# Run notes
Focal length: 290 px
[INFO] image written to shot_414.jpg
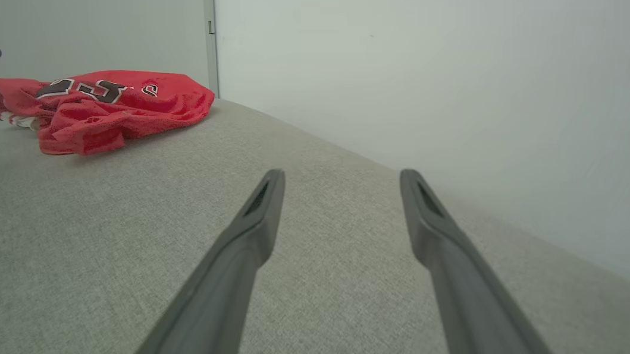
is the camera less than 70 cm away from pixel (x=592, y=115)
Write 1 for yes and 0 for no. 1
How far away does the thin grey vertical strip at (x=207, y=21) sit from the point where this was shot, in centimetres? 83.9
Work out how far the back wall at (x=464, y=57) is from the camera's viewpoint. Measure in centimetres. 44.1
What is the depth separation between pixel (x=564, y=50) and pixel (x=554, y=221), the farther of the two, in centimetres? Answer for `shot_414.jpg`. 7.2
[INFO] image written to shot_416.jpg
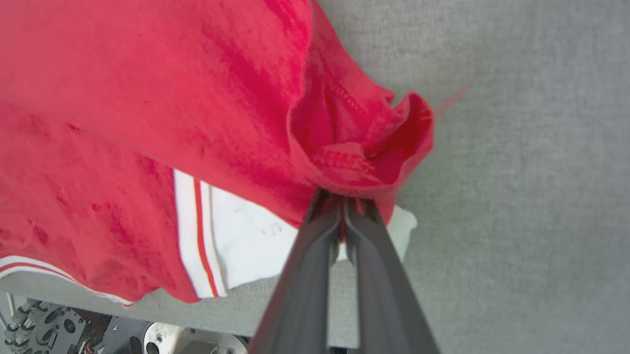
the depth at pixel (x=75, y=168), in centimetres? 17.2
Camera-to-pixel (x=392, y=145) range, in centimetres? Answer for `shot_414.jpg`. 58.0
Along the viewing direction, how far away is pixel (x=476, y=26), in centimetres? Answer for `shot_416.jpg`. 11.5
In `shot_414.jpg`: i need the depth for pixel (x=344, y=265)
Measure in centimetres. 23.0
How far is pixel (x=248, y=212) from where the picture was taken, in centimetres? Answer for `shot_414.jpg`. 9.1
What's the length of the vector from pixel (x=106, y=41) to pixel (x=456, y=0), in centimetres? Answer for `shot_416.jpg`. 16.7
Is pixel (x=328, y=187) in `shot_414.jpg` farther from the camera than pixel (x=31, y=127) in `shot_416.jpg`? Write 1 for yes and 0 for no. 1
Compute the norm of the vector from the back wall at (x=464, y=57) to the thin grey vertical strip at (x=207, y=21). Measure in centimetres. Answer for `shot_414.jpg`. 73.1
